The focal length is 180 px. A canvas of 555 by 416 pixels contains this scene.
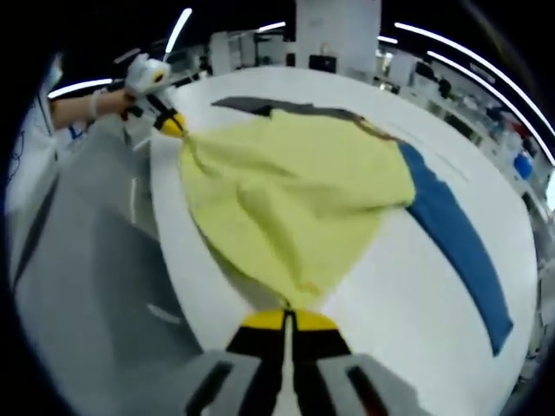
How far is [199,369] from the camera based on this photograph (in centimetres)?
4.5

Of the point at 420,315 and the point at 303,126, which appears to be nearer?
the point at 420,315

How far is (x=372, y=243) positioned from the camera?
181 millimetres

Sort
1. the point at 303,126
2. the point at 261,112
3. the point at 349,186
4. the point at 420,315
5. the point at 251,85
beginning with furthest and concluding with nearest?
1. the point at 251,85
2. the point at 261,112
3. the point at 303,126
4. the point at 349,186
5. the point at 420,315

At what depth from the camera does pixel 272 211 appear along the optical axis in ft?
0.607

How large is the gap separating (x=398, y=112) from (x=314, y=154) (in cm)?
52.9

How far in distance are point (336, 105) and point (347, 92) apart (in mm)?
260

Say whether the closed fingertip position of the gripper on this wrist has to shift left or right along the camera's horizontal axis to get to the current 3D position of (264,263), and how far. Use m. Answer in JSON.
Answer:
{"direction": "left", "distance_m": 0.030}

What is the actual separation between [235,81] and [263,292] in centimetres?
107.8

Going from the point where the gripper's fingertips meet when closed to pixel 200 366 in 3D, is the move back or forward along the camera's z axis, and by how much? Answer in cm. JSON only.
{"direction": "back", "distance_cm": 8.1}

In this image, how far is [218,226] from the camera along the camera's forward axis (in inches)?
7.59

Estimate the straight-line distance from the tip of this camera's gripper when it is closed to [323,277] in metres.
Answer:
0.038

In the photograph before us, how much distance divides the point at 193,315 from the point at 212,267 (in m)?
0.052

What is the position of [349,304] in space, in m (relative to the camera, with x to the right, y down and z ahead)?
(0.057, 0.072, 0.145)

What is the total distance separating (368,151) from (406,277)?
0.742 ft

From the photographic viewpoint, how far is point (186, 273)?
0.162 m

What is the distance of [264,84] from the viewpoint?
642mm

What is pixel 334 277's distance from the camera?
0.160 m

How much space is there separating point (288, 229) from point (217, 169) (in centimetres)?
15.0

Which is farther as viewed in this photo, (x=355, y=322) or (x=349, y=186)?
(x=349, y=186)

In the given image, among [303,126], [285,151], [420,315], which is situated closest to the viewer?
[420,315]

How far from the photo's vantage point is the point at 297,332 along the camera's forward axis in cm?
7.9

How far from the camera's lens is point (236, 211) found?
205 millimetres

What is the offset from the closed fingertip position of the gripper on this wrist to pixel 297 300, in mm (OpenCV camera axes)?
(-1, 7, 13)

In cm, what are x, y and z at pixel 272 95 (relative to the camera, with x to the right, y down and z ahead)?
(-4.3, -43.2, 50.1)

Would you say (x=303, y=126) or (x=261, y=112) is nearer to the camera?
(x=303, y=126)

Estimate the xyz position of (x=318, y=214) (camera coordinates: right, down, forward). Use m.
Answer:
(0.037, -0.011, 0.201)
